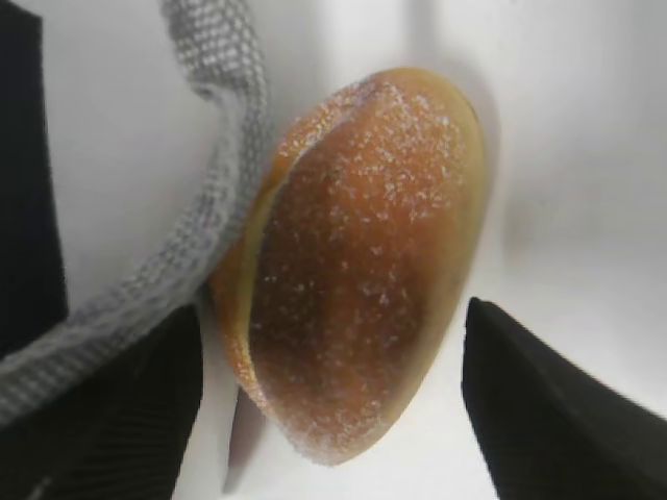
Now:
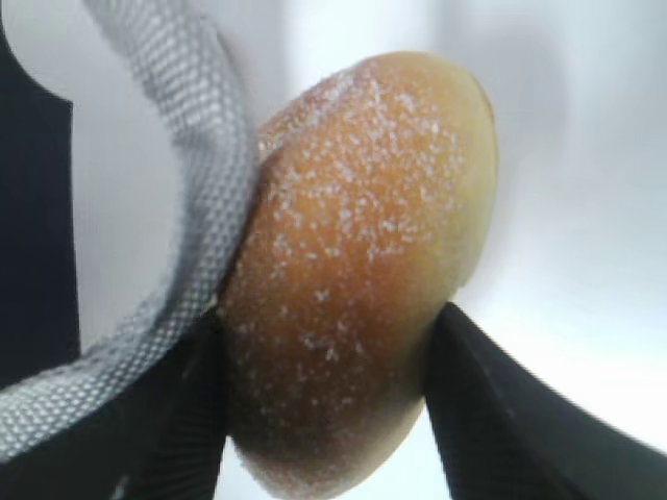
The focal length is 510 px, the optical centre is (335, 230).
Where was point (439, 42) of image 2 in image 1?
out of view
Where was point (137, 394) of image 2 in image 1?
on the gripper
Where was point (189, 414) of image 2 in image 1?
on the gripper
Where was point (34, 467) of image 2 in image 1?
on the gripper
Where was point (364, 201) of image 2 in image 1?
moved
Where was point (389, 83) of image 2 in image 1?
moved
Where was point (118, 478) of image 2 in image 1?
on the gripper
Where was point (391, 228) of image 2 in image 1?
moved
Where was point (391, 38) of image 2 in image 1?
out of view
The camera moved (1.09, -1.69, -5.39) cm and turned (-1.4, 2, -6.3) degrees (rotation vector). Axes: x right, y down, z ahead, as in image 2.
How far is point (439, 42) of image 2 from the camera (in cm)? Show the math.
In image 1: out of view, so can't triangulate
Depth by eye ≈ 20.2 cm
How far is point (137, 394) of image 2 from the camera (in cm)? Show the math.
In image 1: it moves with the camera, so can't triangulate
Depth by eye ≈ 8.1 cm
